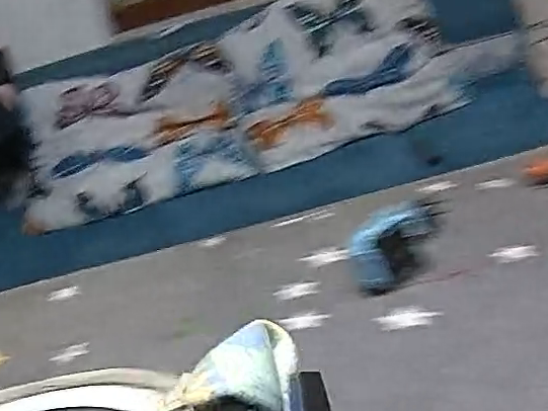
Tell me the distance from the viewpoint to the blue tape dispenser. I need it in m. Format: JSON -> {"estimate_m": 0.503}
Looking at the picture, what's the actual width of the blue tape dispenser in m? Format: JSON -> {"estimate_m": 0.046}
